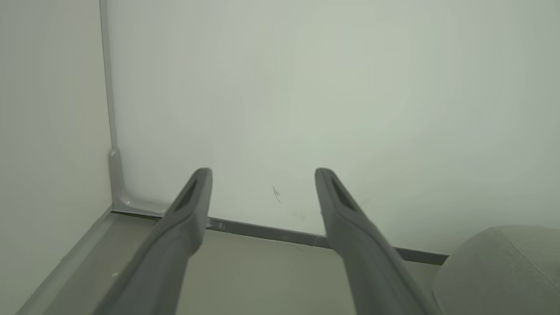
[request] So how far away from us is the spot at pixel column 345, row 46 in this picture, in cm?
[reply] 65.2 centimetres.
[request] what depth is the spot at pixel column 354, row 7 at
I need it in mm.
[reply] 615 millimetres.
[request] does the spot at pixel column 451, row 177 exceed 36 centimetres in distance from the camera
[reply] Yes.
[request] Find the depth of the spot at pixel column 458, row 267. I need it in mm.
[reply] 609 millimetres.
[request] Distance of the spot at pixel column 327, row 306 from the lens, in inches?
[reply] 28.4 inches.
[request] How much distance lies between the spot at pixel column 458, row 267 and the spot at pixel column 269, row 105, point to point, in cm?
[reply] 61.4 centimetres.
